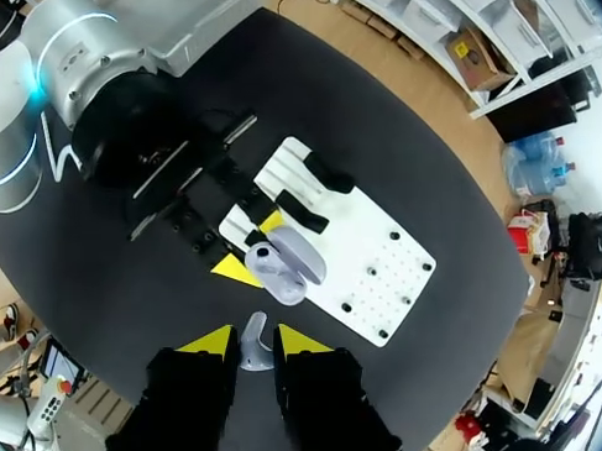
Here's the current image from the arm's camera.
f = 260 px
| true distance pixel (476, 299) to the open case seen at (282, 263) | 445 mm |
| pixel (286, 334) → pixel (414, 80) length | 1639 mm |
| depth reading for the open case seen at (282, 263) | 170 mm |
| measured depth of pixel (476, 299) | 410 mm |
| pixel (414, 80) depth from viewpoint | 1276 mm |
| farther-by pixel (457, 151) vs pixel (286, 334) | 1219 mm |
